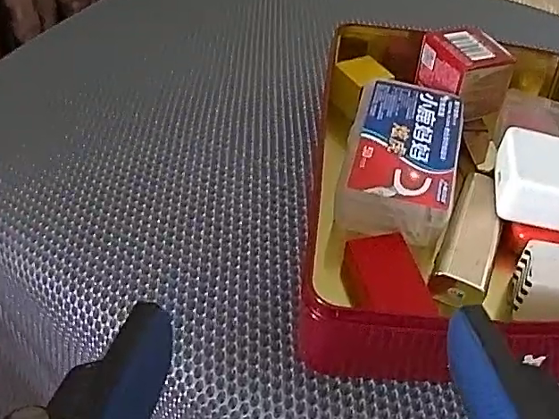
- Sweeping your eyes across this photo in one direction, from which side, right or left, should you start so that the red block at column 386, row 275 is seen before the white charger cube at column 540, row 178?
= left
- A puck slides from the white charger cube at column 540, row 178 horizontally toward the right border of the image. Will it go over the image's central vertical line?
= no
